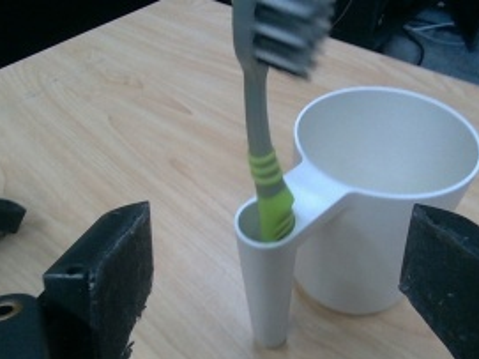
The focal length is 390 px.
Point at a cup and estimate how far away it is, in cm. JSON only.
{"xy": [389, 147], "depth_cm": 20.5}
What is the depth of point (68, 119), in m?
0.354
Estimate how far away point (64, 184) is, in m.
0.299
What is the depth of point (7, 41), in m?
0.807
